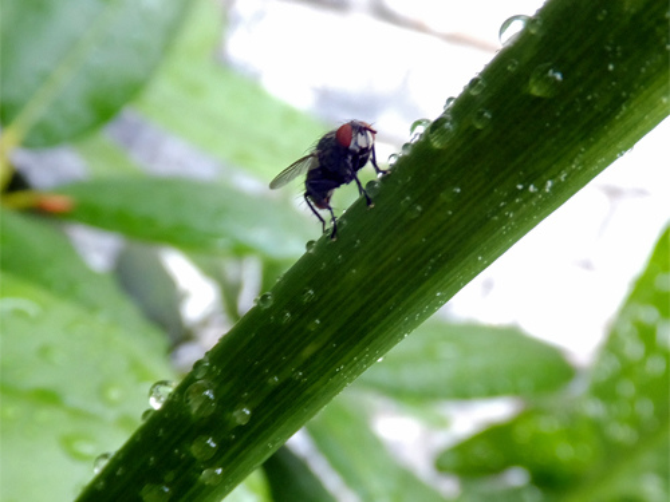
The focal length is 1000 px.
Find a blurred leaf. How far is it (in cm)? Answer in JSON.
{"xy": [189, 216], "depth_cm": 26.2}
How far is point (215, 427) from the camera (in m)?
0.11
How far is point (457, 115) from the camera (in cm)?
10.7
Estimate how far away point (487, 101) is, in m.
0.10
